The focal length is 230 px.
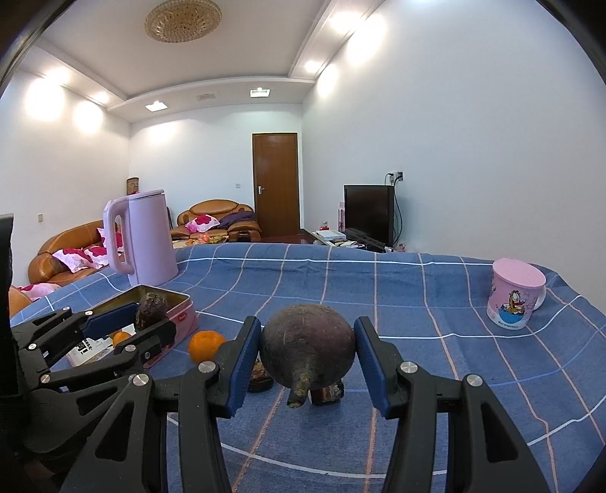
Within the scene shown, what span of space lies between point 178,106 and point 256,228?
2.905 m

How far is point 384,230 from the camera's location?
1.611 metres

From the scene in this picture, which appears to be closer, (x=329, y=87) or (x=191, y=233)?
(x=329, y=87)

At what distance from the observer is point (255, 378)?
19.5cm

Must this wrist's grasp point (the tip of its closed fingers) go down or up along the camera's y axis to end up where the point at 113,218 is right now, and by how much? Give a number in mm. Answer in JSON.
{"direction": "up", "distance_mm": 123}

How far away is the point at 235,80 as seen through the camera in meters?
2.670

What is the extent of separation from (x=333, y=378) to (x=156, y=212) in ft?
1.656

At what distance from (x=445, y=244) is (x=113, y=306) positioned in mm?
1483

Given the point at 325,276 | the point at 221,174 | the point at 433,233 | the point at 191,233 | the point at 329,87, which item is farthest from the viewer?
the point at 221,174

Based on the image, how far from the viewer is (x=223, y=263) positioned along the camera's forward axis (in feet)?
1.607

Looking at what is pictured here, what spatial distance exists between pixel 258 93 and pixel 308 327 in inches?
175.13

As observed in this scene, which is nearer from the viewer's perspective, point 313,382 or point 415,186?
point 313,382

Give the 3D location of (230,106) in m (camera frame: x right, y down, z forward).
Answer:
(-1.438, -2.964, 3.585)

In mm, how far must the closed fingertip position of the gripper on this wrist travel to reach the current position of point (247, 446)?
119

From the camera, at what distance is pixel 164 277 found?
1.540 ft

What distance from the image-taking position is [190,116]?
3430 mm

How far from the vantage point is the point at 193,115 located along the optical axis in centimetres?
343.8

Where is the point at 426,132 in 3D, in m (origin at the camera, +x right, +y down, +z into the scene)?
(0.771, -0.820, 1.172)

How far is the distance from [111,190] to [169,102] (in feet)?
6.024

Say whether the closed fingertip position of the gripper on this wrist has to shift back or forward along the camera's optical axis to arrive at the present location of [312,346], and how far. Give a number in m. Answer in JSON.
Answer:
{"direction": "back", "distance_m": 0.034}

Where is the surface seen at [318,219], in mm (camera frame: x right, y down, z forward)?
(200, -652, 3656)

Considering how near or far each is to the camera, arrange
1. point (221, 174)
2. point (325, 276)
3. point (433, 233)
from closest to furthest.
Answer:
1. point (325, 276)
2. point (433, 233)
3. point (221, 174)

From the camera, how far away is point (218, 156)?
3791 mm

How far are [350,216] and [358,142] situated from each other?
0.783 meters

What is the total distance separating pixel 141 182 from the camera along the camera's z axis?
3.484 meters

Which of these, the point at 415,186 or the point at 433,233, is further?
the point at 415,186

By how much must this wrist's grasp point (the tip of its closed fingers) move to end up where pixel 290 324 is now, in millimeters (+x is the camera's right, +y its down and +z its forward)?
(-8, -8, -27)
